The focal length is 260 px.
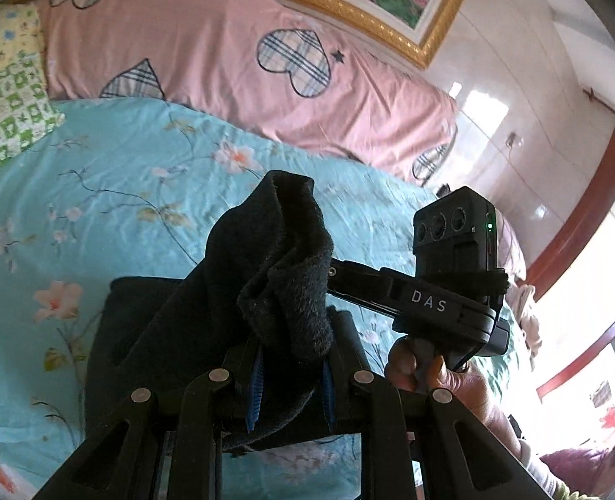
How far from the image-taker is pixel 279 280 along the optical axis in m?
0.089

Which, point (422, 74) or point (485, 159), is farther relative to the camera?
point (485, 159)

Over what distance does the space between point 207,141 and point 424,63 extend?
86.1 cm

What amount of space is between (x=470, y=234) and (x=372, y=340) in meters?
0.203

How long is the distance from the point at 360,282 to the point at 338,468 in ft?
0.630

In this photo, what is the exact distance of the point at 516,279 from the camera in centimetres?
127.0

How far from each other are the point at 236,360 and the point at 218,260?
0.057 metres

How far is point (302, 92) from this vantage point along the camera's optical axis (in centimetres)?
58.3

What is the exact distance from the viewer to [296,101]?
1.945 feet

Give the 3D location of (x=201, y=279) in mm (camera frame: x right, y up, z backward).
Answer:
(-55, -15, -129)

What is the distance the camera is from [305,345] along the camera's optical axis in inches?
3.59

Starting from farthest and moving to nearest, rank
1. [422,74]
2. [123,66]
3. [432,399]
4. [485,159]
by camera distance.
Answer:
[485,159]
[422,74]
[123,66]
[432,399]

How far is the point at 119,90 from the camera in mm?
411

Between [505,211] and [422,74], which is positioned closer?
[422,74]

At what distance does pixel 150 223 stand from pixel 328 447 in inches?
13.55

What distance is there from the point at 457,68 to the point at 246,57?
0.913m

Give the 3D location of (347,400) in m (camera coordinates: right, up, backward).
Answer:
(0.013, -0.046, -0.070)

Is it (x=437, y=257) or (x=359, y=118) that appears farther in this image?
(x=359, y=118)

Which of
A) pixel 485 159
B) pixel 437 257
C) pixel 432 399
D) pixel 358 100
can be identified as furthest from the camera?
pixel 485 159

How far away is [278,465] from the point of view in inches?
6.83

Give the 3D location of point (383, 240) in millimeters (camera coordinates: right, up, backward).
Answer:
(152, 19, -509)

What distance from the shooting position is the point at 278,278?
8.9 cm

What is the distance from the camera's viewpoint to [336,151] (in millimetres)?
705
